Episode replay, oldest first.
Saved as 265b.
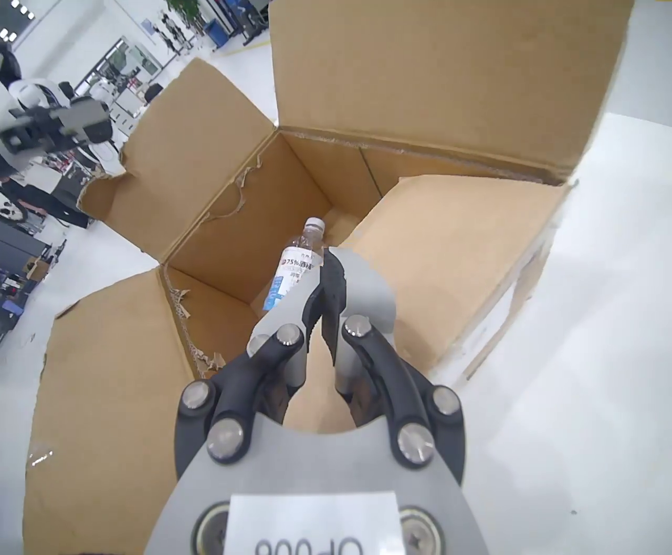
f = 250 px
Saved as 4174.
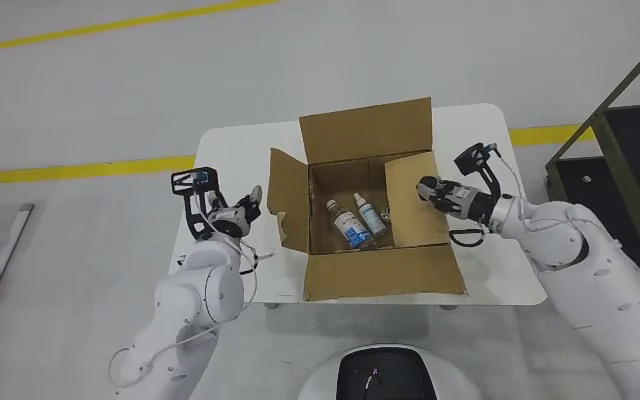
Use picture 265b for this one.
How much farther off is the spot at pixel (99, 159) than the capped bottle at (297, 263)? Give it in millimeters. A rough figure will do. 1342 mm
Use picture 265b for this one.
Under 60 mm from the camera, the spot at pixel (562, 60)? Nope
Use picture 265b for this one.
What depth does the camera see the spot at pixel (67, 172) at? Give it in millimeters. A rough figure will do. 3502 mm
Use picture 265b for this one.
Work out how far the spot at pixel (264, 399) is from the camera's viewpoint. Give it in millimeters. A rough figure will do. 72 mm
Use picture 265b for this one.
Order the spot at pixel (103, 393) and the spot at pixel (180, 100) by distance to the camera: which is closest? The spot at pixel (103, 393)
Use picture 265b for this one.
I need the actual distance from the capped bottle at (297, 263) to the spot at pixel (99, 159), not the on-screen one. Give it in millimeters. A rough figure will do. 2195 mm
